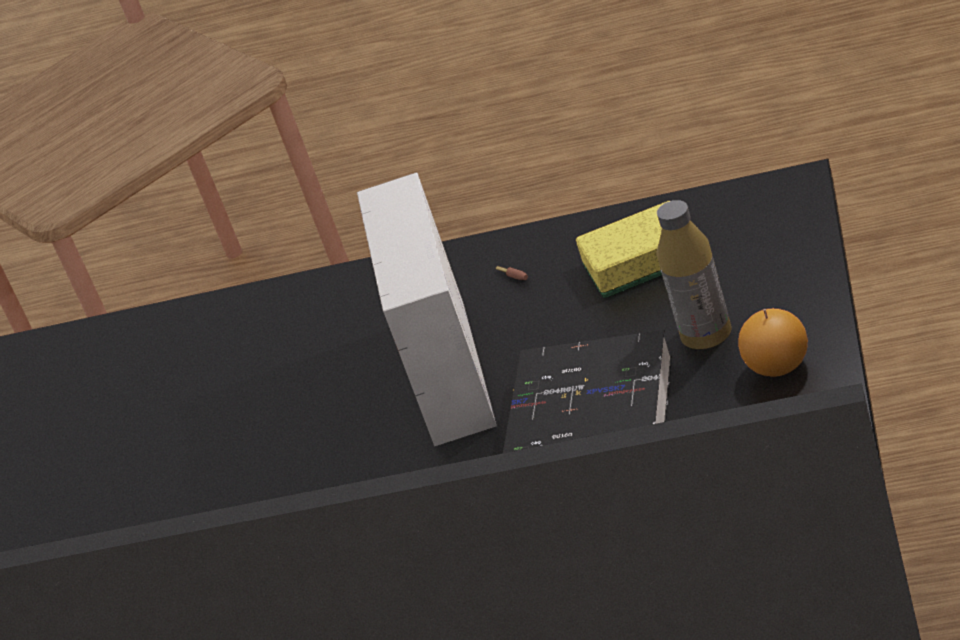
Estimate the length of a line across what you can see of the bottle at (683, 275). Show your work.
Physical span ~ 5.0 cm
Edges: (664, 281), (715, 267)
Span in pixels = sqrt((715 - 664)**2 + (281 - 267)**2) = 53 px
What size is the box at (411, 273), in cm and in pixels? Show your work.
Physical span ~ 27.3 cm
Edges: (382, 184), (465, 435)
Span in pixels = sqrt((465 - 382)**2 + (435 - 184)**2) = 264 px
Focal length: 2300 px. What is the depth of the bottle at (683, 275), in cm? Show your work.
Depth = focal length * physical span / span in pixels = 2300 * 5.0 / 53 = 217.0 cm
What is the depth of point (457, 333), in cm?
216.5
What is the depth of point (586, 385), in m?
2.19
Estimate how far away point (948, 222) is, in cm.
335.6
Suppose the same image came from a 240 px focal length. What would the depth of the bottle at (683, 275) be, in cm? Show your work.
Depth = focal length * physical span / span in pixels = 240 * 5.0 / 53 = 22.6 cm
